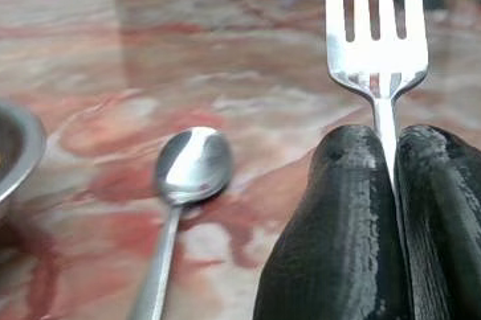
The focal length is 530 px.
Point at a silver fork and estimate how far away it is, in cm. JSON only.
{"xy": [387, 66], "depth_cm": 12.9}
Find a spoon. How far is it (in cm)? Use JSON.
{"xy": [195, 160], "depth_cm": 28.5}
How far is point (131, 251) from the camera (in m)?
0.236
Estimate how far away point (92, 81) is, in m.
0.439
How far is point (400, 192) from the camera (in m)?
0.083
